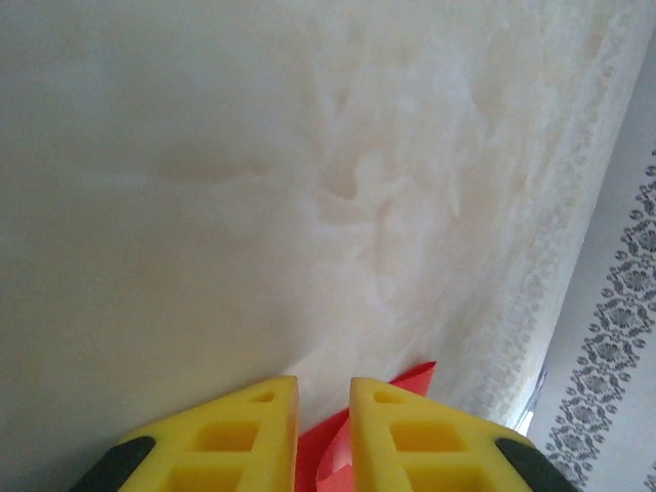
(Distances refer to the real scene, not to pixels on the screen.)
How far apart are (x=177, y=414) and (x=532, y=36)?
0.177m

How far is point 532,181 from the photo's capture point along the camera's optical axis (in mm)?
224

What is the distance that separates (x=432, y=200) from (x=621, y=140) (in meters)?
0.556

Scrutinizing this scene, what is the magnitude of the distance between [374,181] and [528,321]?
0.322 metres

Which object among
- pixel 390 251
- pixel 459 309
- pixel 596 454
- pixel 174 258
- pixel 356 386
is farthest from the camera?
pixel 596 454

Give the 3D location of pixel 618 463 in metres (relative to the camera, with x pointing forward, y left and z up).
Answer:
(0.635, -0.473, -0.341)

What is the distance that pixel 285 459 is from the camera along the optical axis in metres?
0.068

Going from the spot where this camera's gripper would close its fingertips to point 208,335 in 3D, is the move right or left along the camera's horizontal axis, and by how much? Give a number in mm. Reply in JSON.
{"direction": "left", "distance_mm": 21}

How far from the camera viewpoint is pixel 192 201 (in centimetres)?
6.3

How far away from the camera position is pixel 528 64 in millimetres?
162

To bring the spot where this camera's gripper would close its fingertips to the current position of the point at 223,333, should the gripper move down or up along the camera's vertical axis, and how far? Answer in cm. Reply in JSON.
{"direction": "up", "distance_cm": 1.8}

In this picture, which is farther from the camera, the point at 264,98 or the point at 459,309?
the point at 459,309

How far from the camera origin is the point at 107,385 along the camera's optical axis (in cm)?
6.1

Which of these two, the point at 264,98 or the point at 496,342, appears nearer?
the point at 264,98

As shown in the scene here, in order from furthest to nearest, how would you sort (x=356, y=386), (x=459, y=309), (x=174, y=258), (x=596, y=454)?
(x=596, y=454) → (x=459, y=309) → (x=356, y=386) → (x=174, y=258)

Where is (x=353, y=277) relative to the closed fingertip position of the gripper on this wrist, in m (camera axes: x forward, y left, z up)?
(0.012, -0.008, 0.027)

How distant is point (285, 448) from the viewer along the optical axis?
0.222 feet

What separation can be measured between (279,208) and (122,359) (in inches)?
1.46

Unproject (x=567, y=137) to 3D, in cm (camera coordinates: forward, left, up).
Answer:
(26.0, -16.0, 7.3)

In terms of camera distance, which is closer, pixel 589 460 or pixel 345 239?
pixel 345 239

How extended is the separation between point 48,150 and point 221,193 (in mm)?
25

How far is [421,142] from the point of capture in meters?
0.113

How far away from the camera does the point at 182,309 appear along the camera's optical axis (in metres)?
0.067

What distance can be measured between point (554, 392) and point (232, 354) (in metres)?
0.744

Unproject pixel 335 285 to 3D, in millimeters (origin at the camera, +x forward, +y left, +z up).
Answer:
(101, -4, -9)

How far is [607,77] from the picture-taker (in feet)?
1.007

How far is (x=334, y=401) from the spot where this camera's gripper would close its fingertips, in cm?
2.8
